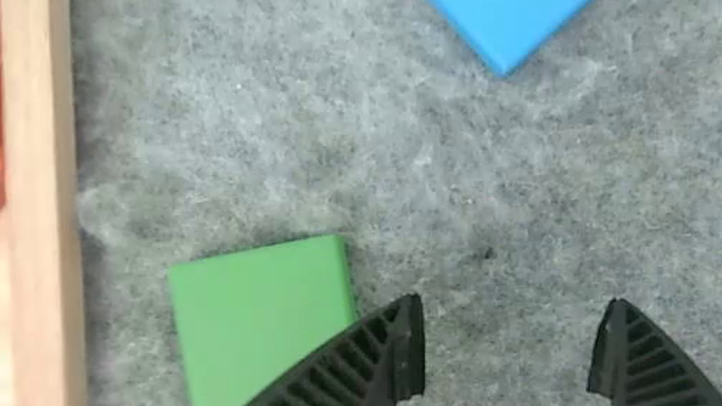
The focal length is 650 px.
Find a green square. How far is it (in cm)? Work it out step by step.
Position in the image: (260, 323)
Opposite edges: (180, 351), (354, 317)
Size in pixels = sqrt((354 - 180)**2 + (351 - 317)**2) = 177 px
True size ~ 3.6 cm
Depth = focal length * true size / size in pixels = 650 * 3.6 / 177 = 13.2 cm
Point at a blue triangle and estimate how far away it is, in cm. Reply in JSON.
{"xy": [505, 0], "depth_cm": 14.2}
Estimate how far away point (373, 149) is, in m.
0.146
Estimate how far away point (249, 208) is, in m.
0.145
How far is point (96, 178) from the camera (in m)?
0.145
